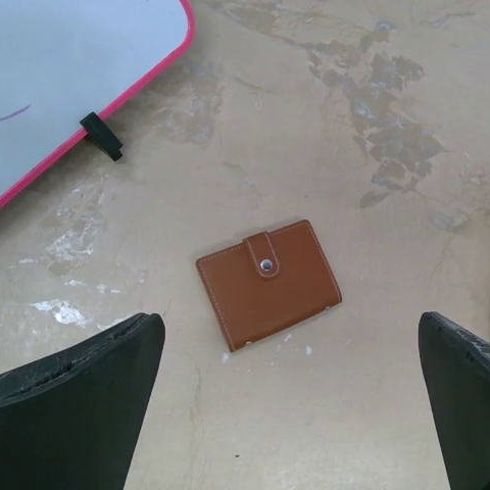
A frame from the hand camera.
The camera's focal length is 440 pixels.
### How far to go forward till I'm level with the wallet?
Approx. 5.5 inches.

### I'm aiming for the wallet: left or right from here?
Left for the wallet.

